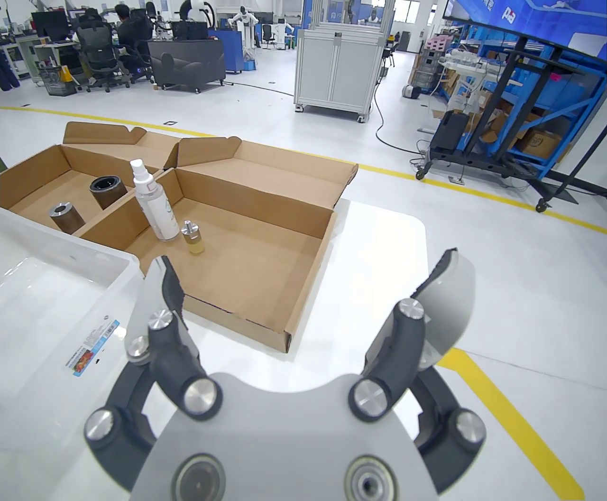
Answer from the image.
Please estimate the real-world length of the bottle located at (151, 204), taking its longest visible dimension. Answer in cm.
13.7 centimetres
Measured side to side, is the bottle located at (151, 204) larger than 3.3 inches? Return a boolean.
false
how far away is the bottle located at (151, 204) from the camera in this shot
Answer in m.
0.336 metres
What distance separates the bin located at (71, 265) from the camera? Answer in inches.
12.8 inches
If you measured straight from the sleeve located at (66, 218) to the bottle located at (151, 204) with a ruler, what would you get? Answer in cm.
17.1 centimetres
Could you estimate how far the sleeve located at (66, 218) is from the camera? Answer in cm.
36.0 centimetres
